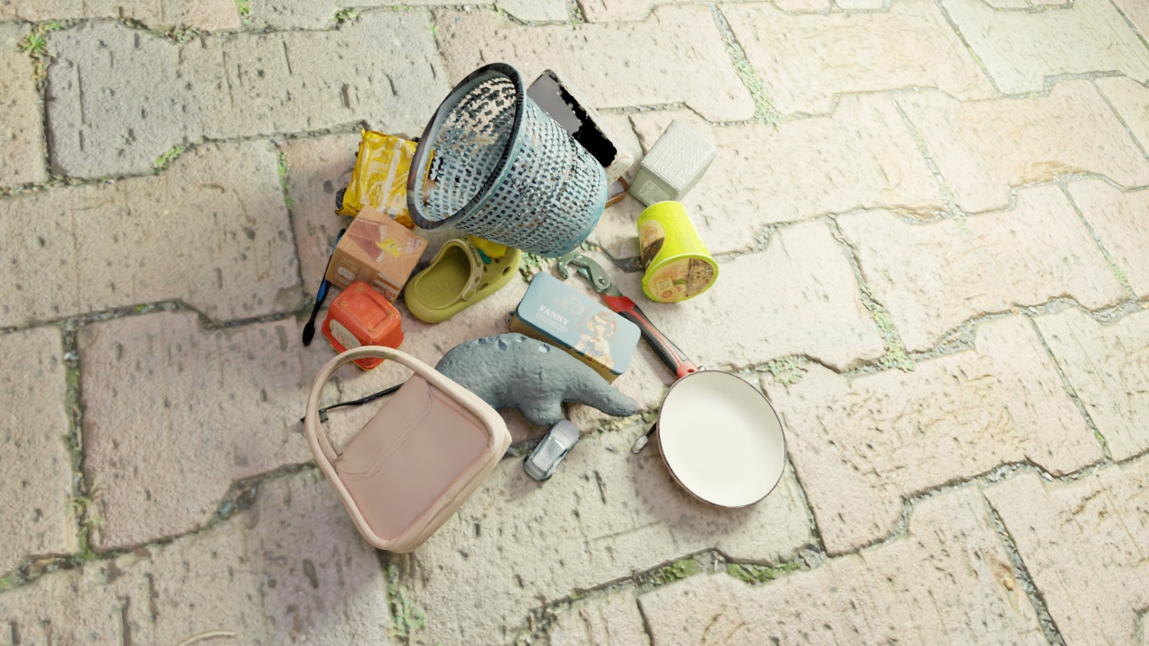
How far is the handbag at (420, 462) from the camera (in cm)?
95.0
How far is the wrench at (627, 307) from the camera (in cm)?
118.7
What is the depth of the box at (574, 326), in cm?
111.8
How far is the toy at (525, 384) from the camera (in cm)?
104.3
